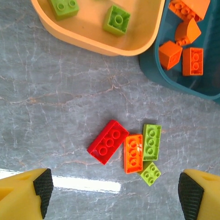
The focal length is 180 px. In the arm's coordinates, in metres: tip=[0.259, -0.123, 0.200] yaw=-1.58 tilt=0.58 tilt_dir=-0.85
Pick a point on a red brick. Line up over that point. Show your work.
Red brick: at (108, 141)
Where the gripper would land: (60, 125)
Error right in the picture ≈ 0.068 m
Error up in the picture ≈ -0.028 m
Picture right, in the arm's axes = (cos(yaw), sin(yaw)) = (cos(-1.58), sin(-1.58)) = (-0.009, -1.000)
Picture up, in the arm's axes = (-sin(yaw), cos(yaw)) = (1.000, -0.009)
Move = error right × picture right + error up × picture up = 0.068 × (-0.009, -1.000) + (-0.028) × (1.000, -0.009) = (-0.029, -0.068) m
New position = tip + move = (0.259, -0.123) + (-0.029, -0.068) = (0.230, -0.191) m
Length of the move = √((-0.029)² + (-0.068)²) = 0.074 m
Lined up before the move (within 0.02 m)? 0.074 ≥ 0.02, so no
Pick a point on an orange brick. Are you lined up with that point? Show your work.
Orange brick: at (133, 153)
Where the gripper would land: (60, 125)
Error right in the picture ≈ 0.118 m
Error up in the picture ≈ -0.056 m
Picture right, in the arm's axes = (cos(yaw), sin(yaw)) = (cos(-1.58), sin(-1.58)) = (-0.009, -1.000)
Picture up, in the arm's axes = (-sin(yaw), cos(yaw)) = (1.000, -0.009)
Move = error right × picture right + error up × picture up = 0.118 × (-0.009, -1.000) + (-0.056) × (1.000, -0.009) = (-0.057, -0.117) m
New position = tip + move = (0.259, -0.123) + (-0.057, -0.117) = (0.202, -0.240) m
Length of the move = √((-0.057)² + (-0.117)²) = 0.130 m
Lined up (within 0.02 m)? 0.130 ≥ 0.02, so no
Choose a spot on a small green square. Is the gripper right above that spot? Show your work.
Small green square: at (151, 174)
Where the gripper would land: (60, 125)
Error right in the picture ≈ 0.146 m
Error up in the picture ≈ -0.094 m
Picture right, in the arm's axes = (cos(yaw), sin(yaw)) = (cos(-1.58), sin(-1.58)) = (-0.009, -1.000)
Picture up, in the arm's axes = (-sin(yaw), cos(yaw)) = (1.000, -0.009)
Move = error right × picture right + error up × picture up = 0.146 × (-0.009, -1.000) + (-0.094) × (1.000, -0.009) = (-0.095, -0.145) m
New position = tip + move = (0.259, -0.123) + (-0.095, -0.145) = (0.164, -0.268) m
Length of the move = √((-0.095)² + (-0.145)²) = 0.173 m
Lined up (within 0.02 m)? 0.173 ≥ 0.02, so no
